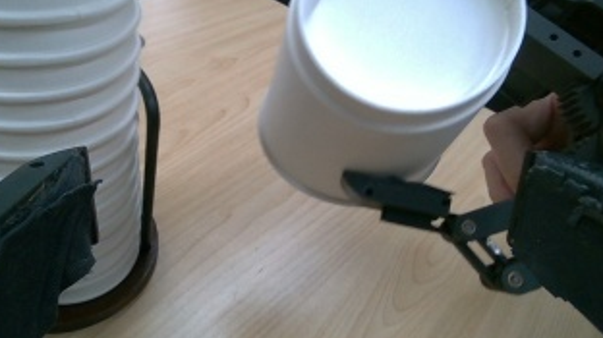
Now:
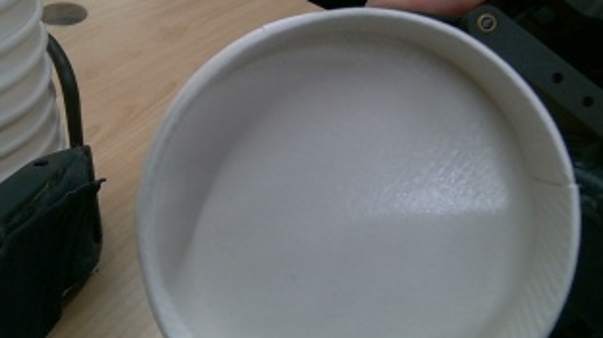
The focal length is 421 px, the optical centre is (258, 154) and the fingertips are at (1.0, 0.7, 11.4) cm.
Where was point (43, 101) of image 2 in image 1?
[130, 124]
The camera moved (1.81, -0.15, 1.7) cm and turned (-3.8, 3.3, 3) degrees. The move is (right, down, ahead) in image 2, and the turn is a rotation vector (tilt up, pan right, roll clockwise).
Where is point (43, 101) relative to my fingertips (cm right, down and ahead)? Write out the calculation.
Match in image 1: (130, 124)
Lens distortion: small
Corrected for the turn = (130, 124) rotated by (3.8, -3.3, -3) degrees = (100, 102)
Shift in x = 100 - 43 = 57 px
Pixels from centre = 100 - 258 = -158 px
Depth = (focal length * move right - pixels from centre * move ahead) / shift = (421 * 1.81 - (-158) * 1.7) / 57 = (762.01 - (-268.6)) / 57 = 1030.61 / 57 = 18.1 cm
Right of the camera = (x - centre x) * depth / focal length = (43 - 258) * 18.1 / 421 = -9.2 cm
Down from the camera = (y - centre y) * depth / focal length = (101 - 154) * 18.1 / 421 = -2.3 cm
Offset = (right, down, depth) - fingertips = (-9.2, -2.3, 18.1) - (1.0, 0.7, 11.4) = (-10.2, -3.0, 6.7) cm
Between the fingers? no
